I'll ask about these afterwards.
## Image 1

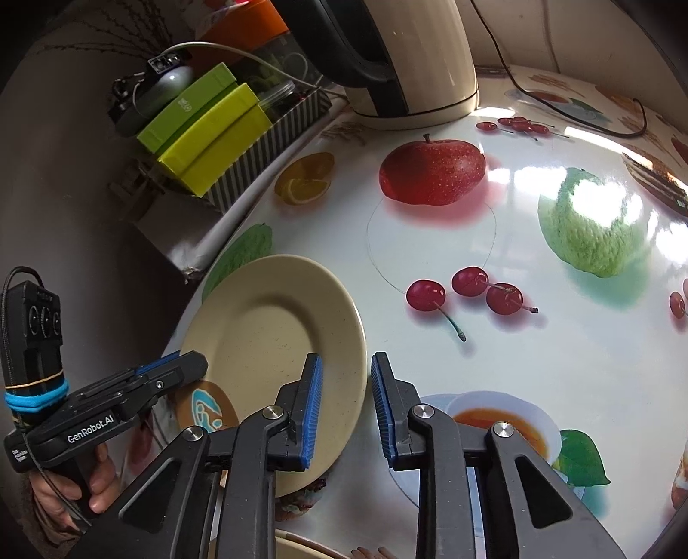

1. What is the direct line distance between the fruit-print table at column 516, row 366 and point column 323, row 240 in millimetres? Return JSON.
{"estimate_mm": 142}
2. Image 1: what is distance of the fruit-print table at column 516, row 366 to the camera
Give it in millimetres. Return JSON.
{"estimate_mm": 98}
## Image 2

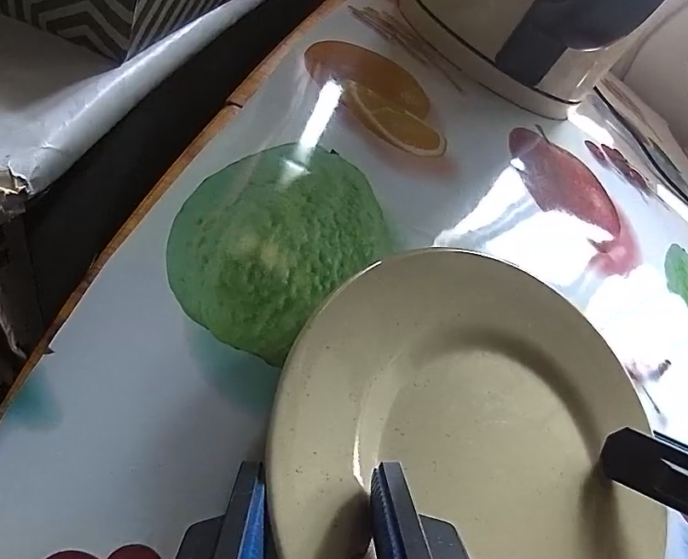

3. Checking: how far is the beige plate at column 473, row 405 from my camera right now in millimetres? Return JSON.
{"estimate_mm": 148}
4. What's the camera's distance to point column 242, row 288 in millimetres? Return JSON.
{"estimate_mm": 150}
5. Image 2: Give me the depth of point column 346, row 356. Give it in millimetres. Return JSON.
{"estimate_mm": 131}
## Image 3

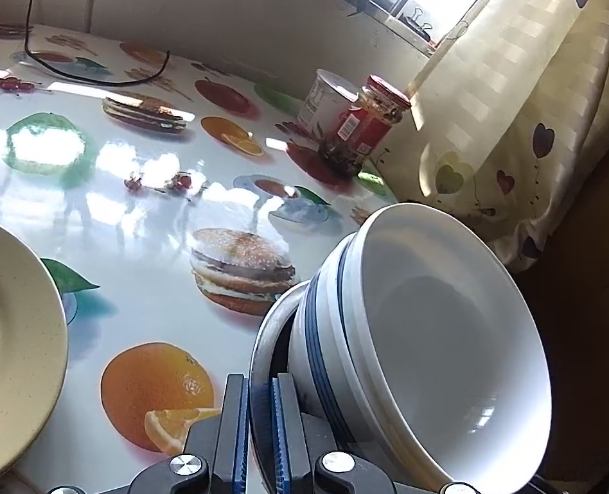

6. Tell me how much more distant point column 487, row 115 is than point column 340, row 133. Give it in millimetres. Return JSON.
{"estimate_mm": 92}
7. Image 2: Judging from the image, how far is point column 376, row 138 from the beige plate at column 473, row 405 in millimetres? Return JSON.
{"estimate_mm": 119}
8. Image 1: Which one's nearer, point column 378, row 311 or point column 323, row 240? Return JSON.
{"estimate": "point column 378, row 311"}
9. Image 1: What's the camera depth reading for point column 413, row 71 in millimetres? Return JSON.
{"estimate_mm": 154}
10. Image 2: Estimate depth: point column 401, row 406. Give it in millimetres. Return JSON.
{"estimate_mm": 137}
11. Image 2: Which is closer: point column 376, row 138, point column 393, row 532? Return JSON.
{"estimate": "point column 393, row 532"}
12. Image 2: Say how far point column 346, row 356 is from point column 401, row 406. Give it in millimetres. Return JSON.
{"estimate_mm": 21}
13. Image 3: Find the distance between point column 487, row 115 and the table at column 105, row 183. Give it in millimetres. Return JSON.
{"estimate_mm": 583}
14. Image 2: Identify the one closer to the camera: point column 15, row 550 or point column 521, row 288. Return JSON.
{"estimate": "point column 15, row 550"}
